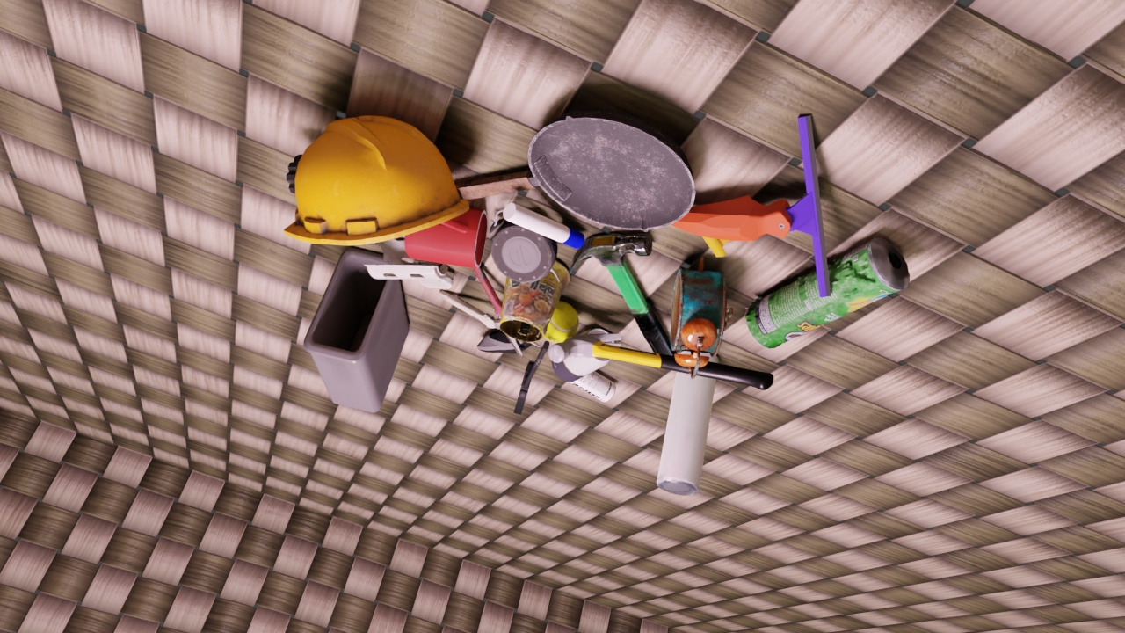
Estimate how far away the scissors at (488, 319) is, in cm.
129.9
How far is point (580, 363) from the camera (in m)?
1.31
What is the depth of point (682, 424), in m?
1.24
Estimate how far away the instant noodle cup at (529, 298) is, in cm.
119.2
